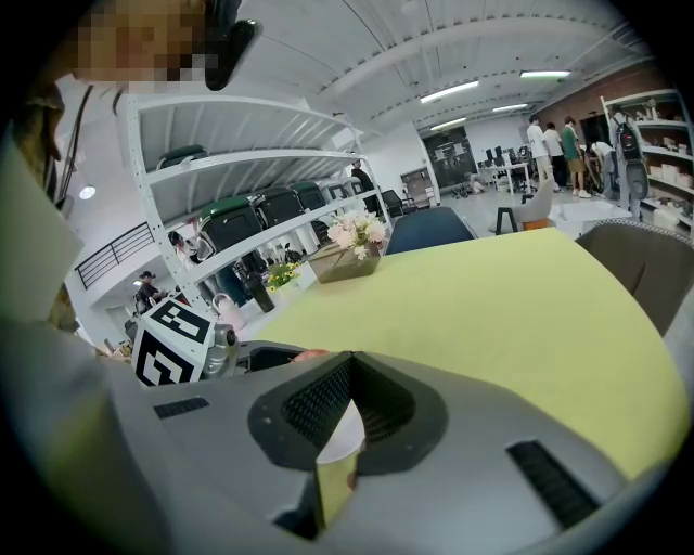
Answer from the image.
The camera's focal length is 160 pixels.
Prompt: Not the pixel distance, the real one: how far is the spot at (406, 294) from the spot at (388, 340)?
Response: Around 12.3 cm, point to point.

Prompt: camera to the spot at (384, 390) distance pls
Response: The depth is 7.1 cm.

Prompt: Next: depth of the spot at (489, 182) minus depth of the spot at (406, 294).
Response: Approximately 341.3 cm.

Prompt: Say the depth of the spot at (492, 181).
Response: Roughly 369.4 cm from the viewpoint.

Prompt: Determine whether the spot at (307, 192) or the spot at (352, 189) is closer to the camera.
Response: Going with the spot at (307, 192).

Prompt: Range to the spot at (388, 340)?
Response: It's roughly 24.6 cm from the lens.

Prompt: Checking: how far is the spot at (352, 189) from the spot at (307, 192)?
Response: ~71.5 cm

